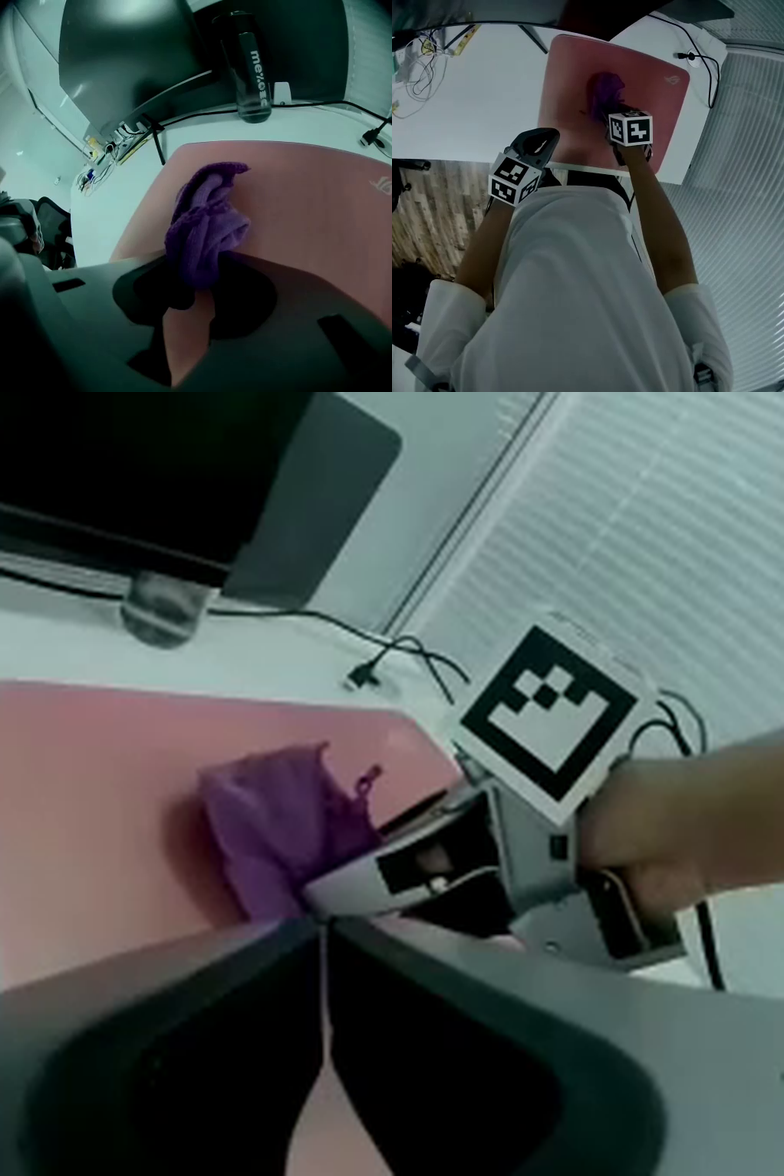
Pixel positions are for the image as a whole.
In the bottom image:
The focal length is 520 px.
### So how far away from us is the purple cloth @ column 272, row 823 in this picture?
0.271 m

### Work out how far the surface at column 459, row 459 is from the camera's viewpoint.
0.603 m

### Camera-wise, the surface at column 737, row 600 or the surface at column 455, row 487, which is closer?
The surface at column 737, row 600

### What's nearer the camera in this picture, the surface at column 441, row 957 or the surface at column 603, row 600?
The surface at column 441, row 957

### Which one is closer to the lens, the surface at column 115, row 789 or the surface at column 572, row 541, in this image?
The surface at column 115, row 789

